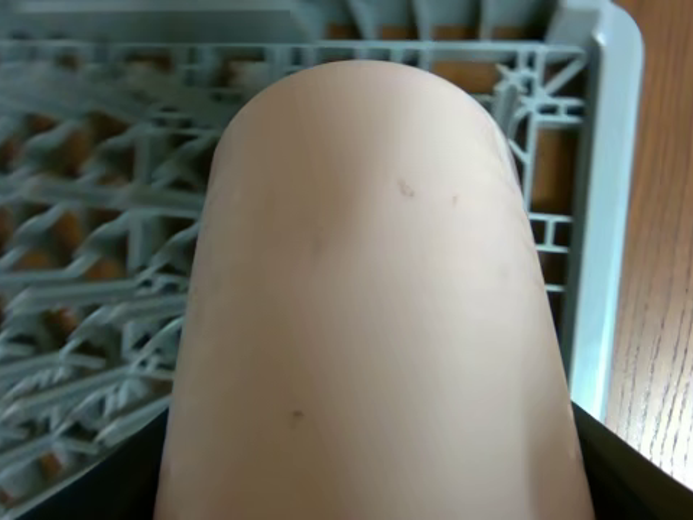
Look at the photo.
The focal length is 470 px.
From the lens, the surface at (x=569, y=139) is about 23.1 centimeters away.
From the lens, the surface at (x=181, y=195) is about 27.6 centimeters away.
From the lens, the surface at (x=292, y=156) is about 8.1 centimeters away.
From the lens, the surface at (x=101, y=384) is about 29.7 centimeters away.
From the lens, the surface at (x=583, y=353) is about 21.6 centimeters away.
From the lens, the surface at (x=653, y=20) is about 23.0 centimeters away.
